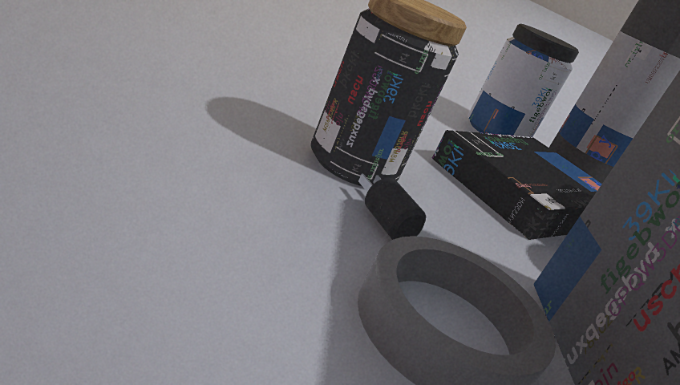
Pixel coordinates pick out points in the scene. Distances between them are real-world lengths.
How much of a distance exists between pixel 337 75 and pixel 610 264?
0.211 metres

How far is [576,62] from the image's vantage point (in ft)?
5.382

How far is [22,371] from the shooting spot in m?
0.186

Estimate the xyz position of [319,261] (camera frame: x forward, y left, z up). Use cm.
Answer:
(30.3, 1.1, -3.8)

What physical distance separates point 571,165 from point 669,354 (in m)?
0.327

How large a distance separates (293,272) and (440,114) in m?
0.400

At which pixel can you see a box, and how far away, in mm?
(519, 180), 445 mm

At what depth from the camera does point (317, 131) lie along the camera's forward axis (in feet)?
1.325

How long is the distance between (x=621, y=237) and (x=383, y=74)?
170 mm

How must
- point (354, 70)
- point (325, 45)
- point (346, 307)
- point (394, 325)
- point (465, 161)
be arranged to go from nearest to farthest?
1. point (394, 325)
2. point (346, 307)
3. point (354, 70)
4. point (465, 161)
5. point (325, 45)

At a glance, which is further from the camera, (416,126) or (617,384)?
(416,126)

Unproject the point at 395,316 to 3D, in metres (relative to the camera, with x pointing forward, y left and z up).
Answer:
(0.250, -0.025, -0.056)

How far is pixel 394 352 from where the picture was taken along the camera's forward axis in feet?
0.827

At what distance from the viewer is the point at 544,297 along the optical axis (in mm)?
350

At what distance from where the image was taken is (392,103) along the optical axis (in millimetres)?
364

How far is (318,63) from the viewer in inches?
24.84

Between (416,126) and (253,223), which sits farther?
(416,126)

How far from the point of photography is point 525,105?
596 mm
